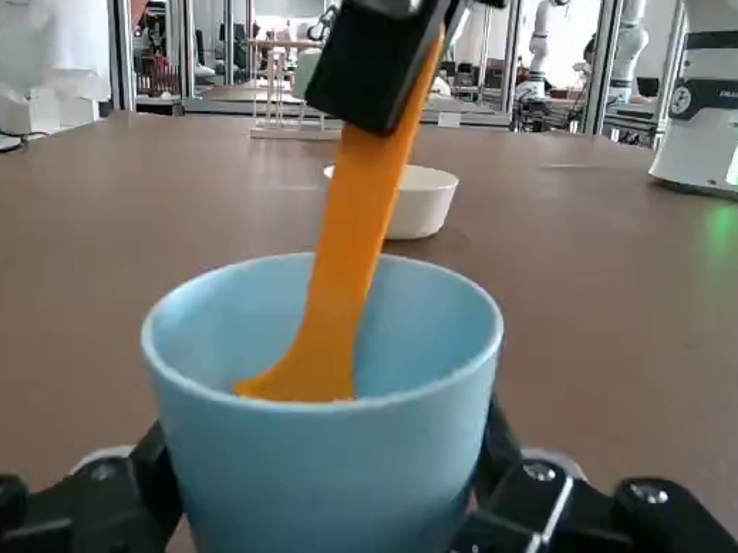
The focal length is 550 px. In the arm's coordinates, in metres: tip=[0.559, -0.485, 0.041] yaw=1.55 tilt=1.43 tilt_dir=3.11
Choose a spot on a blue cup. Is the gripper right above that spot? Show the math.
Blue cup: at (327, 468)
Where the gripper would land: (343, 405)
Gap right in the picture ≈ 0.000 m
Gap up in the picture ≈ -0.062 m
Picture right, in the arm's axes = (cos(yaw), sin(yaw)) = (cos(1.55), sin(1.55)) = (0.021, 1.000)
Picture up, in the arm's axes = (-sin(yaw), cos(yaw)) = (-1.000, 0.021)
Move = gap right * picture right + gap up * picture up = 0.000 * (0.021, 1.000) + (-0.062) * (-1.000, 0.021) = (0.062, -0.001) m
Target = tip + move = (0.559, -0.485) + (0.062, -0.001) = (0.621, -0.486) m
Distance to move = sqrt(0.062^2 + (-0.001)^2) = 0.062 m
Lined up (within 0.02 m)? 0.062 >= 0.02, so no
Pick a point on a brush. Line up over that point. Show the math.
Brush: at (343, 290)
Where the gripper would land: (343, 405)
Gap right in the picture ≈ -0.001 m
Gap up in the picture ≈ -0.008 m, after correcting for the viewing angle (in raw pixels, the point is above the landing spot)
Picture right, in the arm's axes = (cos(yaw), sin(yaw)) = (cos(1.55), sin(1.55)) = (0.021, 1.000)
Picture up, in the arm's axes = (-sin(yaw), cos(yaw)) = (-1.000, 0.021)
Move = gap right * picture right + gap up * picture up = -0.001 * (0.021, 1.000) + (-0.008) * (-1.000, 0.021) = (0.008, -0.001) m
Target = tip + move = (0.559, -0.485) + (0.008, -0.001) = (0.567, -0.486) m
Distance to move = sqrt(0.008^2 + (-0.001)^2) = 0.008 m
Lined up before the move (within 0.02 m)? 0.008 < 0.02, so yes
